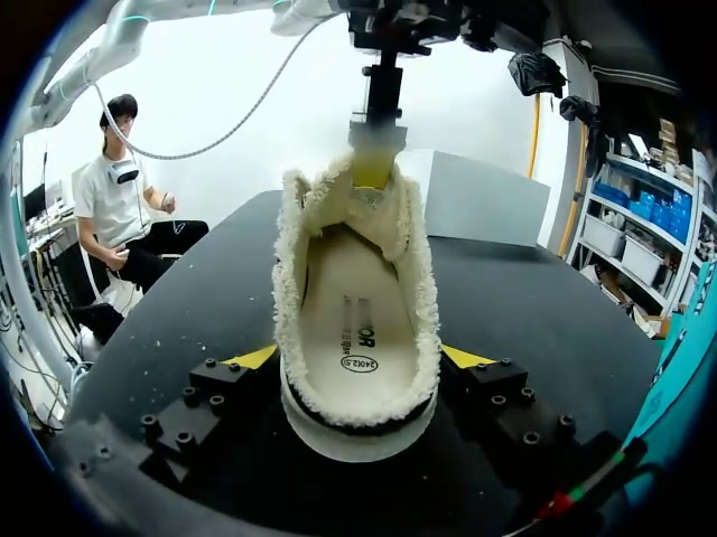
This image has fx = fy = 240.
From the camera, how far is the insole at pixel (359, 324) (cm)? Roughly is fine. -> 13 centimetres
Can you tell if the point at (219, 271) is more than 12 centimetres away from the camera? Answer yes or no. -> yes
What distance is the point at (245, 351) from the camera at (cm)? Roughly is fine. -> 13 centimetres
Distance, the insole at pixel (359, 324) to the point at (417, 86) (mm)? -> 1614 millimetres
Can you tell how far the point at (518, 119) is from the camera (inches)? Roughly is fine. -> 48 inches
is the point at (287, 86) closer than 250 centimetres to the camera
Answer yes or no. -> yes
